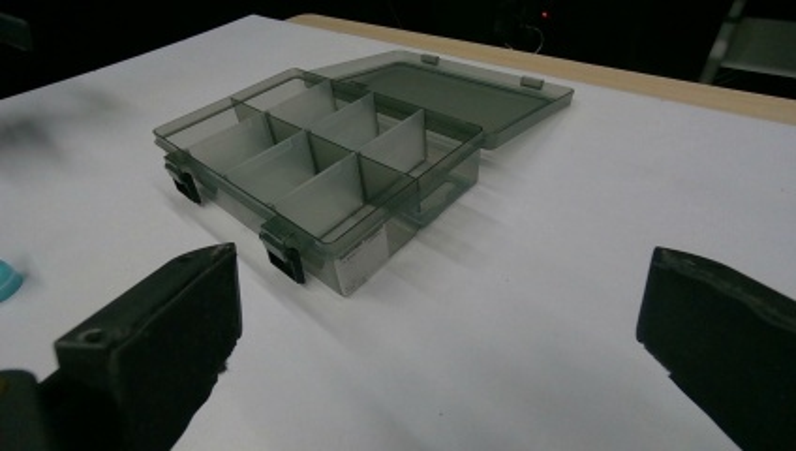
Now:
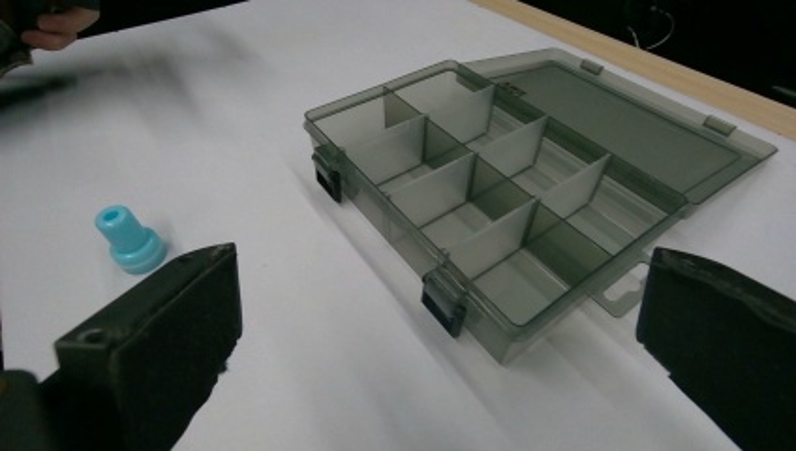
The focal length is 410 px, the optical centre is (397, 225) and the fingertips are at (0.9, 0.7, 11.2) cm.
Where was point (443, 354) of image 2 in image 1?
[293, 300]
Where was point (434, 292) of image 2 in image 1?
[270, 245]
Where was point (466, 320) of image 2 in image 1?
[303, 262]
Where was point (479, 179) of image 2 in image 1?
[320, 154]
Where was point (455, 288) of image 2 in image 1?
[282, 233]
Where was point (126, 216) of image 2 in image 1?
out of view
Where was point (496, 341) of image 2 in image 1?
[327, 270]
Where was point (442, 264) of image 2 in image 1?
[271, 218]
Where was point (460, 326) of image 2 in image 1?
[301, 270]
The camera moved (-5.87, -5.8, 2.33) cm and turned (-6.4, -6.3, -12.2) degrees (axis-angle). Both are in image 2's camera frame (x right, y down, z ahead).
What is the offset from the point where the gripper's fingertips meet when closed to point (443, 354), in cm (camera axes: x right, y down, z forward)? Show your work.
Match in image 1: (293, 300)
Lens distortion: small
With the camera's turn undone = (293, 300) rotated by (6.4, 6.3, 12.2) degrees = (332, 234)
Parallax in y = 234 - 354 = -120 px
Pixels from centre = 234 - 225 = 9 px
Depth = (focal length · move down - pixels from centre · move ahead) / parallax = (410 · (-5.8) - 9 · 2.33) / (-120) = (-2378 - 20.97) / (-120) = -2398.97 / (-120) = 20.0 cm
Right of the camera = (x - centre x) · depth / focal length = (443 - 397) · 20.0 / 410 = 2.2 cm
Down from the camera = (y - centre y) · depth / focal length = (354 - 225) · 20.0 / 410 = 6.3 cm
Offset = (right, down, depth) - fingertips = (2.2, 6.3, 20.0) - (0.9, 0.7, 11.2) = (1.3, 5.6, 8.8) cm
Between the fingers? no
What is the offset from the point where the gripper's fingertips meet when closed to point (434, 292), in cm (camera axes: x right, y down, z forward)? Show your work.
Match in image 1: (270, 245)
Lens distortion: small
With the camera's turn undone = (270, 245) rotated by (6.4, 6.3, 12.2) degrees = (321, 178)
Parallax in y = 178 - 292 = -114 px
Pixels from centre = 178 - 225 = -47 px
Depth = (focal length · move down - pixels from centre · move ahead) / parallax = (410 · (-5.8) - (-47) · 2.33) / (-114) = (-2378 - (-109.51)) / (-114) = -2268.49 / (-114) = 19.9 cm
Right of the camera = (x - centre x) · depth / focal length = (434 - 397) · 19.9 / 410 = 1.8 cm
Down from the camera = (y - centre y) · depth / focal length = (292 - 225) · 19.9 / 410 = 3.3 cm
Offset = (right, down, depth) - fingertips = (1.8, 3.3, 19.9) - (0.9, 0.7, 11.2) = (0.9, 2.6, 8.7) cm
Between the fingers? no
